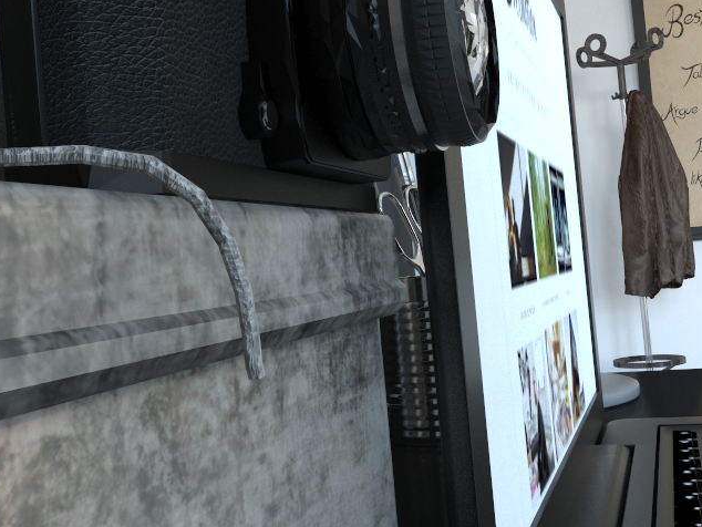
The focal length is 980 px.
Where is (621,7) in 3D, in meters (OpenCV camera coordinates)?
(1.11, -1.06, 4.08)

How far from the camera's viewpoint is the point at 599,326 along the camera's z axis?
4.14 metres

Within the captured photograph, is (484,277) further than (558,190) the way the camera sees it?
No

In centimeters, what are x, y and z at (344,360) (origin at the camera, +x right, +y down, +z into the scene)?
(0, 2, 21)

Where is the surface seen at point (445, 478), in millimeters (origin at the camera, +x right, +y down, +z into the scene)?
(25, 57, 261)

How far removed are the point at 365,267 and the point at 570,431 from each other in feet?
1.00

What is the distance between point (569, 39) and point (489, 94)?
413 cm

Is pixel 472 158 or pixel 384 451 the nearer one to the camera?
pixel 384 451

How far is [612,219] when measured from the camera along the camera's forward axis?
411 centimetres

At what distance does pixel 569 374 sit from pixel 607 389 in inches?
14.6

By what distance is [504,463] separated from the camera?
307mm

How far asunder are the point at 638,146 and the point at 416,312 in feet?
9.77

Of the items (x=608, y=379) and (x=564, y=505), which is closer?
(x=564, y=505)

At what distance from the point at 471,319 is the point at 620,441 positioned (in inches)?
14.4

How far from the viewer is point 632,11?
403 cm

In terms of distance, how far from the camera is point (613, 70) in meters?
4.09

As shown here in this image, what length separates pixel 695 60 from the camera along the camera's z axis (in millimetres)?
3964

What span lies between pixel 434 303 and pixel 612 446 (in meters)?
0.36

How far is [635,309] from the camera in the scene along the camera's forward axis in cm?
409

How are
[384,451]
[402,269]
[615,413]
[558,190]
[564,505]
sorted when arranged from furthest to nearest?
1. [402,269]
2. [615,413]
3. [558,190]
4. [564,505]
5. [384,451]

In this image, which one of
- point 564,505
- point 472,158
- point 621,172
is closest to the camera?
point 472,158

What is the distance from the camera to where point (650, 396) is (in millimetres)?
896

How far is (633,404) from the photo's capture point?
860 millimetres
